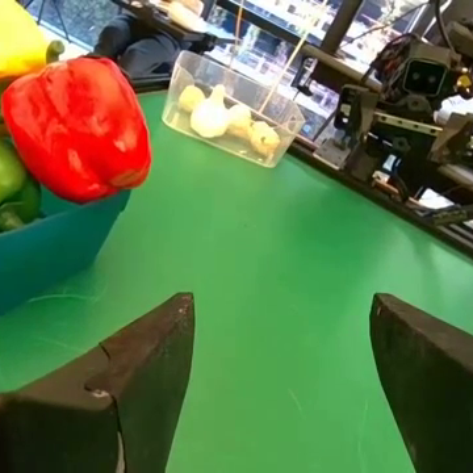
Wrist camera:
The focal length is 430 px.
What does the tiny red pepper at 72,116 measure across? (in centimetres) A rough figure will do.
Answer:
~7 cm.
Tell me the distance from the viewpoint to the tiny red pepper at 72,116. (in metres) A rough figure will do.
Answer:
~0.23 m.
